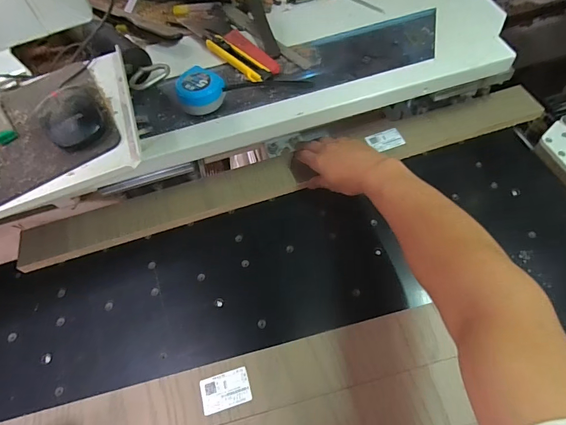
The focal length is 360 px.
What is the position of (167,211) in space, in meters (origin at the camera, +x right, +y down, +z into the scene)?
(-0.190, -0.002, 0.597)

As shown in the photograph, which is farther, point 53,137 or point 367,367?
point 367,367

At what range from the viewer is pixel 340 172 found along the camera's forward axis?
52.4 cm

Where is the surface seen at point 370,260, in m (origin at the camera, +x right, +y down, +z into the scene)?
(0.132, 0.073, 0.547)

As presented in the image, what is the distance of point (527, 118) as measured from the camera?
632 mm

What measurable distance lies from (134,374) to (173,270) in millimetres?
152

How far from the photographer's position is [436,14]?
60.2 cm

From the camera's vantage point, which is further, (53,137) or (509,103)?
(509,103)

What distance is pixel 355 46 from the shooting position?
1.906 feet

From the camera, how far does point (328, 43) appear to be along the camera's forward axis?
1.940 feet

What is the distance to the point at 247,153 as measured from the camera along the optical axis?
52.91 inches

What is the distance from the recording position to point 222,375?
46.5 cm

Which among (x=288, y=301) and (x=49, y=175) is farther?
(x=288, y=301)

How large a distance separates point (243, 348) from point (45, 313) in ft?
0.997

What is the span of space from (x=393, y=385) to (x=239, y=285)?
0.810 feet

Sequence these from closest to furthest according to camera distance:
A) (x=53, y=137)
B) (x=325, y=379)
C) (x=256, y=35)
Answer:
(x=53, y=137)
(x=325, y=379)
(x=256, y=35)

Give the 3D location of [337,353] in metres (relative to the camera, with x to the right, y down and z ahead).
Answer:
(0.070, 0.180, 0.466)

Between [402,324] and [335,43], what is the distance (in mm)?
440

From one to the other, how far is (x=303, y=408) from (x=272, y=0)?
660 millimetres

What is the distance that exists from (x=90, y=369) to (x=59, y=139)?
31.6 centimetres

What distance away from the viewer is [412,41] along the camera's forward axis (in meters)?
0.578

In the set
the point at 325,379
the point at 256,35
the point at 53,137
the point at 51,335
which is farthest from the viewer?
the point at 256,35

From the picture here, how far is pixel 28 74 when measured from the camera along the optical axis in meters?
0.471
